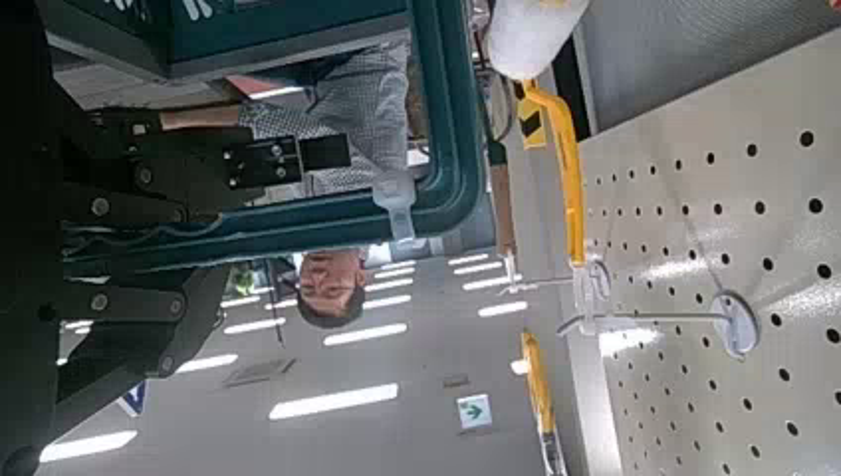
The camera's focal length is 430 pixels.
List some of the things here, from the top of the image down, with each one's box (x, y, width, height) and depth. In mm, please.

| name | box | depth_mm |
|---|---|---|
| white cylindrical object | [488, 0, 101, 79] | 212 |
| yellow handled tool | [522, 79, 63, 189] | 232 |
| brown handled tool | [490, 165, 26, 91] | 413 |
| metal pegboard hook | [557, 290, 203, 69] | 243 |
| yellow handled tool | [522, 331, 45, 145] | 404 |

